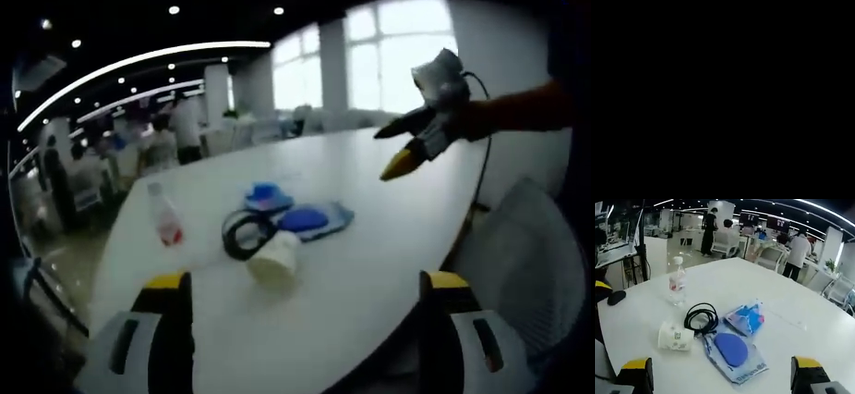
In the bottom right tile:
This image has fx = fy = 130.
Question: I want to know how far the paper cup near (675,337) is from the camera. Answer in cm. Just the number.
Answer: 26.9

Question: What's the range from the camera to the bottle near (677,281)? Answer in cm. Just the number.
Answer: 39.5

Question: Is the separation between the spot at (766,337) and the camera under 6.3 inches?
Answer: no

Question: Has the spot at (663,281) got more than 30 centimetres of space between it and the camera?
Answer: yes

